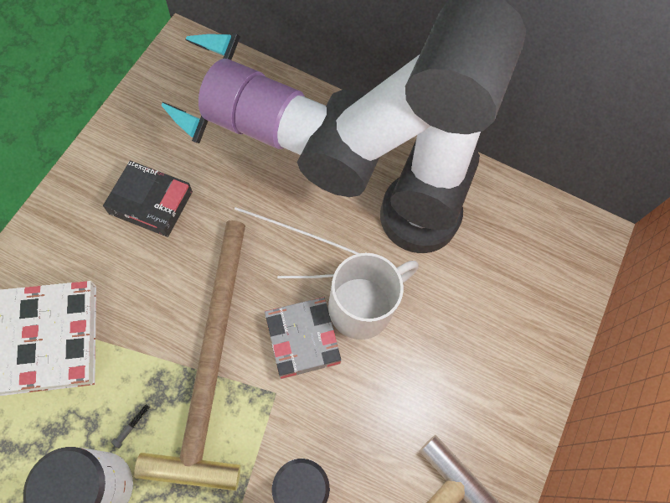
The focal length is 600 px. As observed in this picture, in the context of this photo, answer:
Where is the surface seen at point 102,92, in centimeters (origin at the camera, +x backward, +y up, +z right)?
(-171.9, 45.6, -66.8)

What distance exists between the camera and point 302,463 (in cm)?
55.1

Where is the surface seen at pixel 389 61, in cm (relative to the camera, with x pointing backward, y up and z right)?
(-76.4, 24.2, 6.9)

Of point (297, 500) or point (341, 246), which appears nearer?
point (297, 500)

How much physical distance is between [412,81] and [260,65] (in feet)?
1.420

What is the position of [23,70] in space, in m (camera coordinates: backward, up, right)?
(-1.731, 0.522, -0.903)

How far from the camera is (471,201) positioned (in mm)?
809

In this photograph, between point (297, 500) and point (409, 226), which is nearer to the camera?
point (297, 500)

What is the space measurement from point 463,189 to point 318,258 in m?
0.207

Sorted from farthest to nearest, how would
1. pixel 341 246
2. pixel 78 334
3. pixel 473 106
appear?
pixel 341 246 → pixel 78 334 → pixel 473 106

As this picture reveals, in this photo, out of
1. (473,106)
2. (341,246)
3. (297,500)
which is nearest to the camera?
(473,106)

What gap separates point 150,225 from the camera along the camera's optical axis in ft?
2.459

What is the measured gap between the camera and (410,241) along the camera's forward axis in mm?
748

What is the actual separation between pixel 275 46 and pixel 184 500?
60.3 cm

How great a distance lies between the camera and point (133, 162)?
772 millimetres

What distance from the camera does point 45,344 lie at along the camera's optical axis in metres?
0.687

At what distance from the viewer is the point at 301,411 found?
0.698m

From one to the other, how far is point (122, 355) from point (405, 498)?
367 millimetres

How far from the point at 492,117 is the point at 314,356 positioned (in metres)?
0.344

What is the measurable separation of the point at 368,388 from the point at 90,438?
32.1 centimetres

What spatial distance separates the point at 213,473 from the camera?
2.113 ft

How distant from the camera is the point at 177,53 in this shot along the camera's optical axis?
2.854 feet
